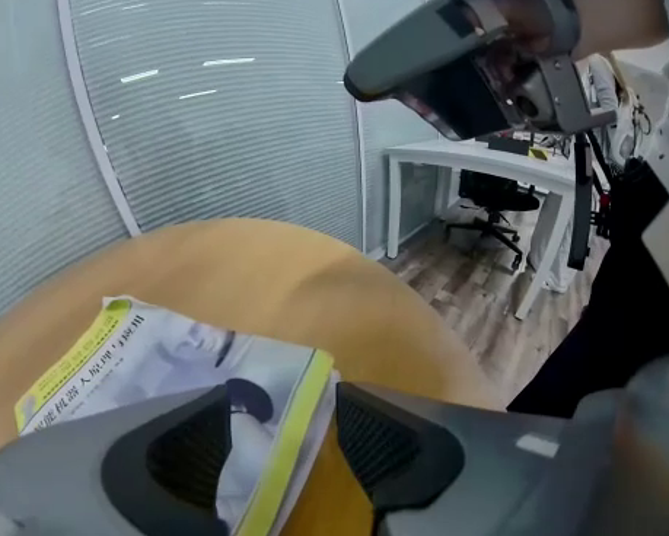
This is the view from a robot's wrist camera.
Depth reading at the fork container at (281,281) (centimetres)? No fork container in view, so I can't say.
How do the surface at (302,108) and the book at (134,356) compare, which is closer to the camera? The book at (134,356)
